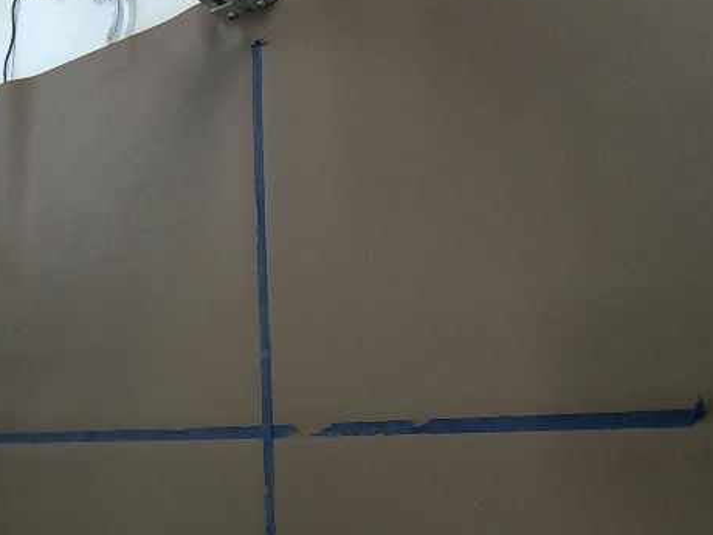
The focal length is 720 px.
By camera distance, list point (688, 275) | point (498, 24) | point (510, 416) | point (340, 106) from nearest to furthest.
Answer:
point (688, 275) → point (510, 416) → point (498, 24) → point (340, 106)

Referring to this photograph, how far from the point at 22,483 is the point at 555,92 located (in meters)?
0.609

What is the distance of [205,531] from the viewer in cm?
58.4

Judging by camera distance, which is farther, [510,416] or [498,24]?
[498,24]

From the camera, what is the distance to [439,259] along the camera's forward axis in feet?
1.715

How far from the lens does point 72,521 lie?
2.157 feet

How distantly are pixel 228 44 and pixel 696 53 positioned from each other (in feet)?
1.284

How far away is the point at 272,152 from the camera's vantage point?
0.611 metres

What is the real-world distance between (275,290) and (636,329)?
0.275 metres

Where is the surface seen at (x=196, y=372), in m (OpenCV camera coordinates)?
(-0.138, 0.091, 0.614)

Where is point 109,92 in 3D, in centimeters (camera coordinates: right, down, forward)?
(-25.6, -18.2, 72.5)

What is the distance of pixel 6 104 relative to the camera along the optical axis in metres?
0.809

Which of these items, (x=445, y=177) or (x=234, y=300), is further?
(x=234, y=300)

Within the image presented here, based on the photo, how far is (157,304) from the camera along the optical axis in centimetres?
64.8

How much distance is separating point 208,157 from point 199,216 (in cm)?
5.5

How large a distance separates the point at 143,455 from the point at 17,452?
17.3cm

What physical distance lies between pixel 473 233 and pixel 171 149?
314 mm

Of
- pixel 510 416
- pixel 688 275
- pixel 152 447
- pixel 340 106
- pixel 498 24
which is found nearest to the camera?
pixel 688 275

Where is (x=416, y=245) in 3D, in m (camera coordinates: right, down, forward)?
(0.044, -0.016, 0.533)

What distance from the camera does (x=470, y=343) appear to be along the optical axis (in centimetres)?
50.2

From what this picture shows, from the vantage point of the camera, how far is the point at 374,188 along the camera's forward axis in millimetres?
557

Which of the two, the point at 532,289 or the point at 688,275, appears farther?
the point at 532,289

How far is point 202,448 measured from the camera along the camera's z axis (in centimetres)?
59.8
